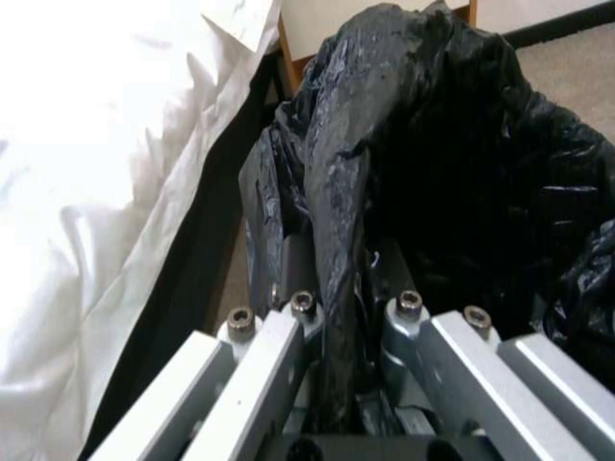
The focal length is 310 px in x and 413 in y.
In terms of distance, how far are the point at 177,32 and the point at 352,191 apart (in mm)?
350

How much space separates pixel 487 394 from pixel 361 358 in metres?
0.037

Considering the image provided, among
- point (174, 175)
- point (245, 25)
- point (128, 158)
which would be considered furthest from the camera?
point (245, 25)

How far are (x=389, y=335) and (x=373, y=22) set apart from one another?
0.282ft

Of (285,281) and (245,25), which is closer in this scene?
(285,281)

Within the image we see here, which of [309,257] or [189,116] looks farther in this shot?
[189,116]

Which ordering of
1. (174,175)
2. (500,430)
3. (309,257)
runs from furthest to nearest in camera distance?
(174,175), (309,257), (500,430)

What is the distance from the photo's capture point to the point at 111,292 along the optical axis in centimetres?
25.0

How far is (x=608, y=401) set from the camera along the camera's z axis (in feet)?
0.207

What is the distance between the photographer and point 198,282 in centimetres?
43.7

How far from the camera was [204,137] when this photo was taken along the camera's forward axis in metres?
0.418

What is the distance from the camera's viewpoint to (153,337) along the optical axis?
0.331m

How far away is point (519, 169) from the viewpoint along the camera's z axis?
181mm

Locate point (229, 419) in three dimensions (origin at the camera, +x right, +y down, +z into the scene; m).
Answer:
(-0.015, 0.029, 0.063)

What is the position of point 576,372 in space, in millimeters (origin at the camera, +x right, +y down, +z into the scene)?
(60, 24, 69)

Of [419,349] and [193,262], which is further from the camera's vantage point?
[193,262]

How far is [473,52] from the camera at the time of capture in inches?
5.21

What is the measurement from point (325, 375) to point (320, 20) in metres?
0.666

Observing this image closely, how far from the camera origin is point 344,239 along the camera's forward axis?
91 millimetres

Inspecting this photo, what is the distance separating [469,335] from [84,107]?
286 mm

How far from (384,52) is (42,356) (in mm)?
226

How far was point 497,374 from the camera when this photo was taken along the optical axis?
6.7cm

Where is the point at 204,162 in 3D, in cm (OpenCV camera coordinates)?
(-14.5, -7.2, 45.5)
